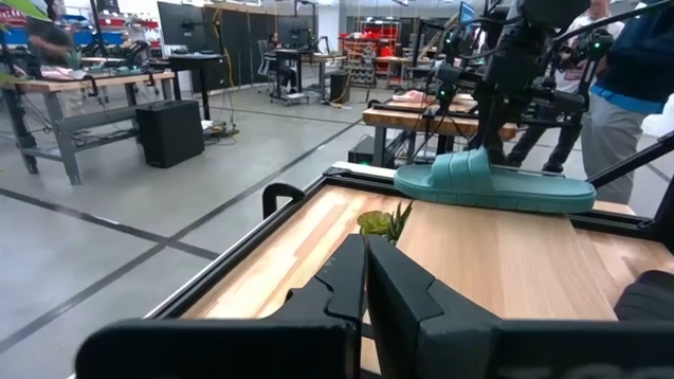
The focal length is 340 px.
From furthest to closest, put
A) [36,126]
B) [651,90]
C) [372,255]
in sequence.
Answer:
1. [36,126]
2. [651,90]
3. [372,255]

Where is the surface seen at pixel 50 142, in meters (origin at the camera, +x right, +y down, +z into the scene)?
(-2.875, -0.472, 3.415)

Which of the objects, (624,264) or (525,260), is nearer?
(525,260)

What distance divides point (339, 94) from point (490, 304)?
5984mm

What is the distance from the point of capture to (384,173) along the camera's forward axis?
993 mm

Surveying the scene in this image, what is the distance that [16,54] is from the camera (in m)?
3.011

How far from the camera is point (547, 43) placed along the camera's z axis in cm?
42.5

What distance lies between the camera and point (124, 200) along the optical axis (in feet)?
9.301

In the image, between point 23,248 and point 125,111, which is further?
point 125,111

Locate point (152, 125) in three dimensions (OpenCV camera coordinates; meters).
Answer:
(-1.813, -0.630, 3.366)

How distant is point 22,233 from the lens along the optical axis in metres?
2.360

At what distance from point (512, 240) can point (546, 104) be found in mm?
193

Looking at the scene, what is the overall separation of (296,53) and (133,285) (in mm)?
4633

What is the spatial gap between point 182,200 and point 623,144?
2963mm

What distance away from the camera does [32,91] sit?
288.7 centimetres

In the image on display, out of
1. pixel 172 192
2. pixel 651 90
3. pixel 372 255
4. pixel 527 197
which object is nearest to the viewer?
pixel 372 255

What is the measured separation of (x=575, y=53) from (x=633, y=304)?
0.334 metres

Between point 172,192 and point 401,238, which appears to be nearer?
point 401,238

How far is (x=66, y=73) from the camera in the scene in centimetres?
305.5

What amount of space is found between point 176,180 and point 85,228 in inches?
36.10

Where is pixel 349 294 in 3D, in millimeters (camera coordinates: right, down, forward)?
(2, 20, 66)

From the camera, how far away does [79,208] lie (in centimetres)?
270.4

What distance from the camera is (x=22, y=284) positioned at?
1884 millimetres
